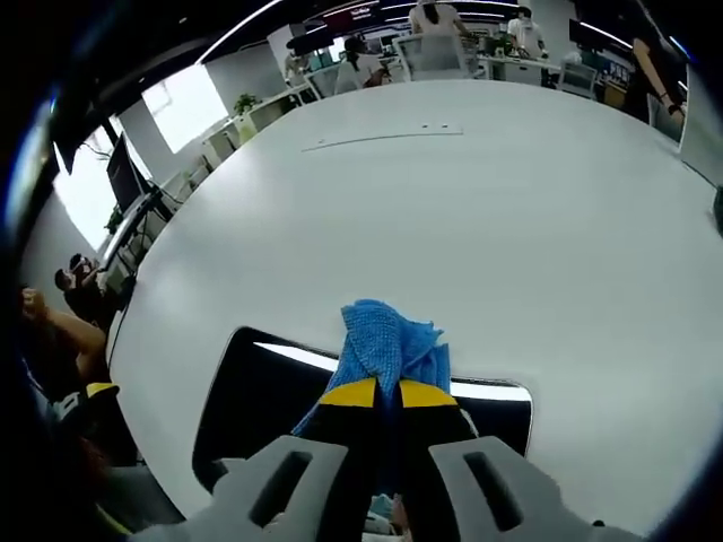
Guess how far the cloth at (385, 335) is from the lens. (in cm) 11.4
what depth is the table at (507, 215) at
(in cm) 18.8
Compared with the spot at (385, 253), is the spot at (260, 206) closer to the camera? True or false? false
